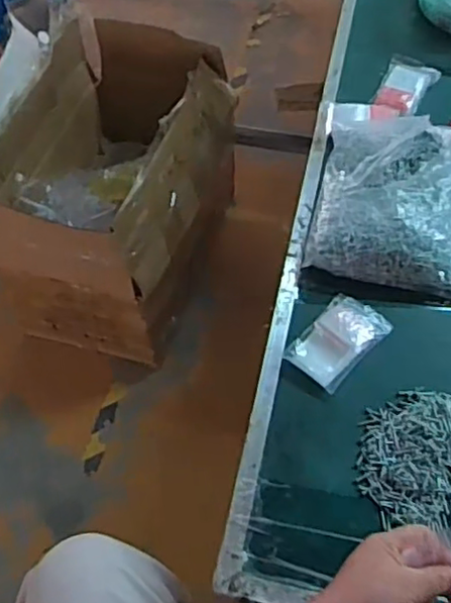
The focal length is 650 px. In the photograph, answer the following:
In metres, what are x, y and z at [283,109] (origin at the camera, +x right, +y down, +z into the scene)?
(0.167, -0.555, 1.915)

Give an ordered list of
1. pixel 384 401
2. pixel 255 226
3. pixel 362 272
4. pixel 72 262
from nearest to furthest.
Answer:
pixel 384 401
pixel 362 272
pixel 72 262
pixel 255 226

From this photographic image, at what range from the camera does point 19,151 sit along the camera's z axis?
1.482 metres

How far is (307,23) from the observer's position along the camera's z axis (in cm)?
237.7

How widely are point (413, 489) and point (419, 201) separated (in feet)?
1.146

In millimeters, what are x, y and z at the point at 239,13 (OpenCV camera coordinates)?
(51, -1034, 2387)

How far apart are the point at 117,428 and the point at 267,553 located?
934 mm

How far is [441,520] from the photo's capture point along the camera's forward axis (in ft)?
2.086

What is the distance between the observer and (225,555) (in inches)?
24.93

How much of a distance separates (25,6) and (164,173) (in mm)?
1348

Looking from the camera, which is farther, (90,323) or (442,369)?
(90,323)

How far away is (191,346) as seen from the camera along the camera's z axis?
1.638 meters

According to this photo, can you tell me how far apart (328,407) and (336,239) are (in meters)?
0.212

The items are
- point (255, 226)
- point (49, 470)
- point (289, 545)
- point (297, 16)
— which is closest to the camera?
point (289, 545)

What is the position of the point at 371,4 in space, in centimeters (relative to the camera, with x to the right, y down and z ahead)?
(25.4, -51.4, 115.0)

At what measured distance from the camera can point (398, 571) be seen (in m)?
0.500

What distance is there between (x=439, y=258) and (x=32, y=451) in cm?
107.6

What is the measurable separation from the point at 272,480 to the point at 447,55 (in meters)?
0.801

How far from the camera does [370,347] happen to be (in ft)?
2.449

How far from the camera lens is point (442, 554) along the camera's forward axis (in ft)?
1.685

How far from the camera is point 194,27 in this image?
2.331 meters

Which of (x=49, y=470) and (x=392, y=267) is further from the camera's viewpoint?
(x=49, y=470)

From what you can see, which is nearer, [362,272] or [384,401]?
[384,401]
